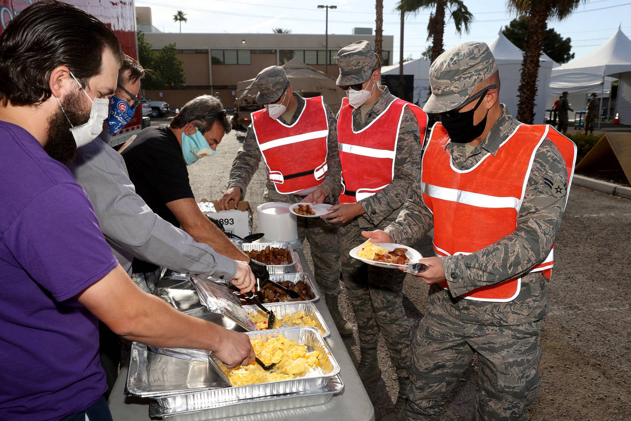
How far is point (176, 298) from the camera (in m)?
2.275
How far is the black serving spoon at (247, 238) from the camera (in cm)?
330.9
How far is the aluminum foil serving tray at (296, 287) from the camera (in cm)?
264.6
